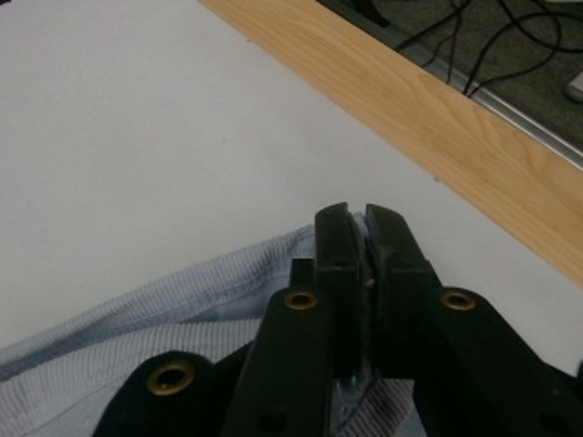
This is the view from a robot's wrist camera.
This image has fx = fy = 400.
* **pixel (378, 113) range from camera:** 322 millimeters
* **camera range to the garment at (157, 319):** 225 millimeters
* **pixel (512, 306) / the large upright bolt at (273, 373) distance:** Not in view
